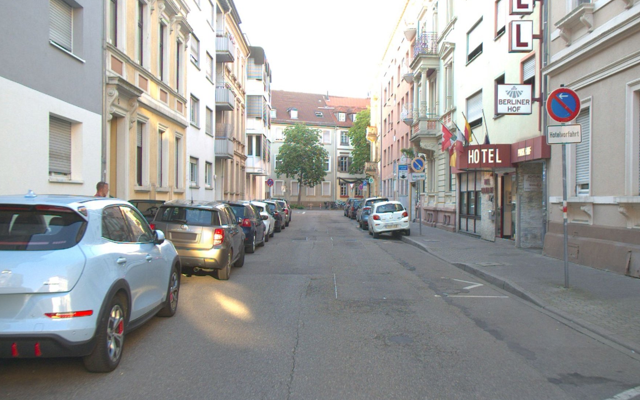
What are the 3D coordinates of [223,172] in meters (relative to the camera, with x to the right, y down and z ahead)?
(-5.70, -1.53, 35.02)

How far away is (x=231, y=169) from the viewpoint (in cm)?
3816

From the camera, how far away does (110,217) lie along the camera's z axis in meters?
6.07

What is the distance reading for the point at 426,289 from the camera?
35.0ft

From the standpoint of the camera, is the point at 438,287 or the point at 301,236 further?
the point at 301,236

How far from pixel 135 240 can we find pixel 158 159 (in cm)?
1520

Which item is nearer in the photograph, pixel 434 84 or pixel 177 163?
pixel 177 163

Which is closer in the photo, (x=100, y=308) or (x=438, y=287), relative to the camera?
(x=100, y=308)

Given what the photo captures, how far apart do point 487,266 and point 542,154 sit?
4.28m

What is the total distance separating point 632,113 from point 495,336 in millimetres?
6956

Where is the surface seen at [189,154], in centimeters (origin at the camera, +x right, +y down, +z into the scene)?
(-574, -192, 2620)

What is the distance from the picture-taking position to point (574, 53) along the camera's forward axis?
13.7 m

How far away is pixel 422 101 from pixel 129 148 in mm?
17136

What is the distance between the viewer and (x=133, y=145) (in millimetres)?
18410

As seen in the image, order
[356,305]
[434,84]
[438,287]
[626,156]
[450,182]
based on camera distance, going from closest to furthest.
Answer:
1. [356,305]
2. [438,287]
3. [626,156]
4. [450,182]
5. [434,84]

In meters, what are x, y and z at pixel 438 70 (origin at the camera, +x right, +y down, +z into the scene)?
(6.15, -6.42, 30.40)

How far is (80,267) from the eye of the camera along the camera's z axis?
5.10 meters

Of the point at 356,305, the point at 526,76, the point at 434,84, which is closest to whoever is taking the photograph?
the point at 356,305

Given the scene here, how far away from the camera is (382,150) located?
2257 inches

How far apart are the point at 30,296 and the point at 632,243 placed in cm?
1067

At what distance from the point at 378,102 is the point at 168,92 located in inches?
1669

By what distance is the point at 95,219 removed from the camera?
18.4 feet

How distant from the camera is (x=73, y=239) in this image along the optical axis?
17.3 ft
